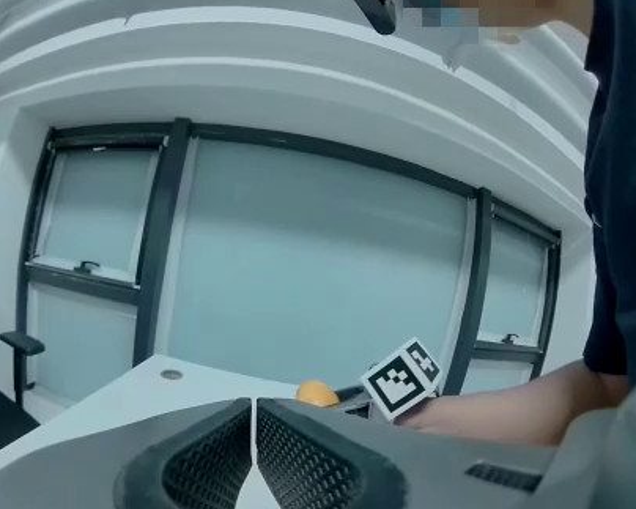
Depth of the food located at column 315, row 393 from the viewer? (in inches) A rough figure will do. 13in
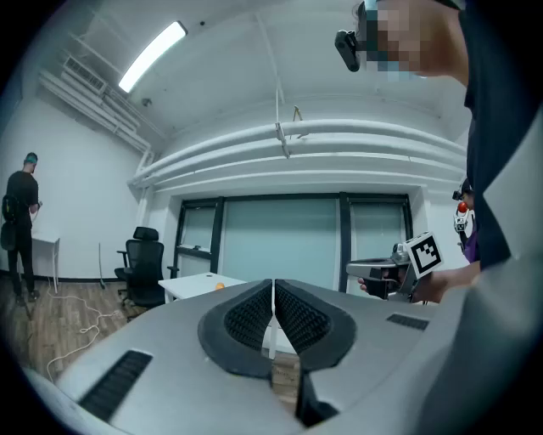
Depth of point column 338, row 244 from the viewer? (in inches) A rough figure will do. 55in
